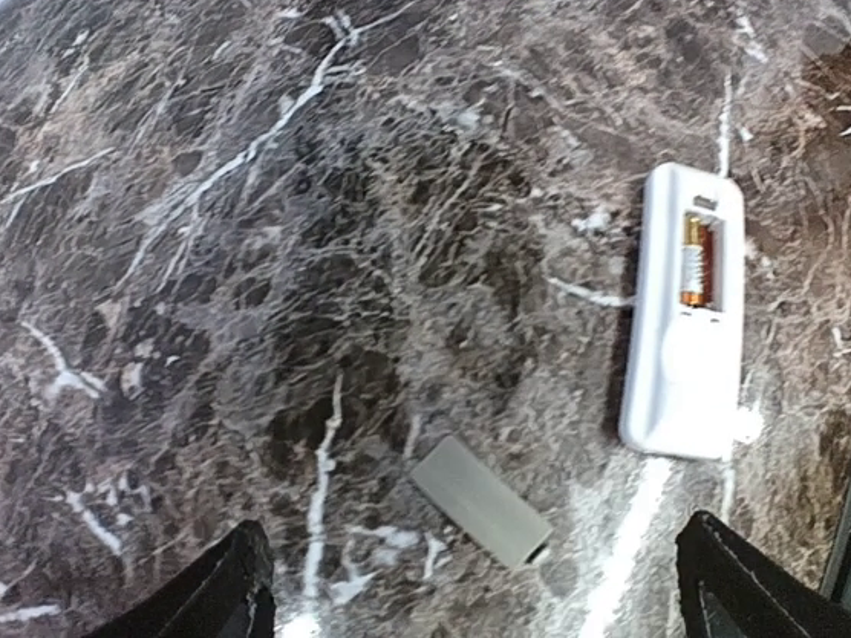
Q1. From the wrist camera's view, if the gripper slides right, is it moving away from or toward the remote control?
A1. Toward.

Q2. If I push the remote control from its left side, will it move away from the centre or toward the centre of the photo?
A2. Away from the centre.

